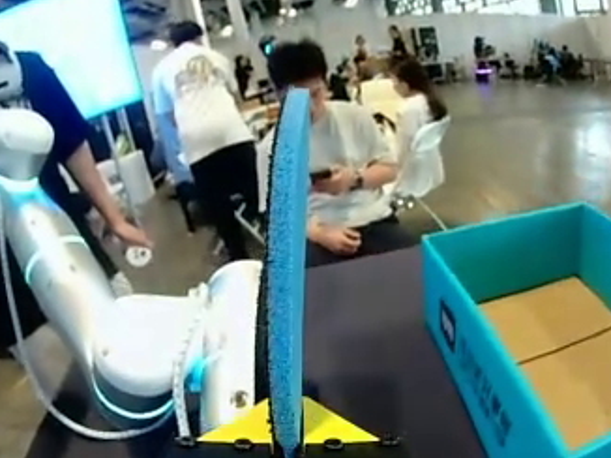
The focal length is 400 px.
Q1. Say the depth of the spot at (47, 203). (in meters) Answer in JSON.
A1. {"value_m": 0.470}

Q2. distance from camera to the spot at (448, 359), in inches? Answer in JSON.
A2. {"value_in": 18.5}

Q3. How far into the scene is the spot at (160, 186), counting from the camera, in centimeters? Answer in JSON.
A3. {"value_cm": 502.1}

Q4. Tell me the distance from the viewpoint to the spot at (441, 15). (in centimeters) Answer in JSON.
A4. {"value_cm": 655.4}

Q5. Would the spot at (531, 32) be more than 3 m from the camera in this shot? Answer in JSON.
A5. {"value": true}

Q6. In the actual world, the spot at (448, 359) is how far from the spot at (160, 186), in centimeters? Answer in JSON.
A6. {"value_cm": 507.7}

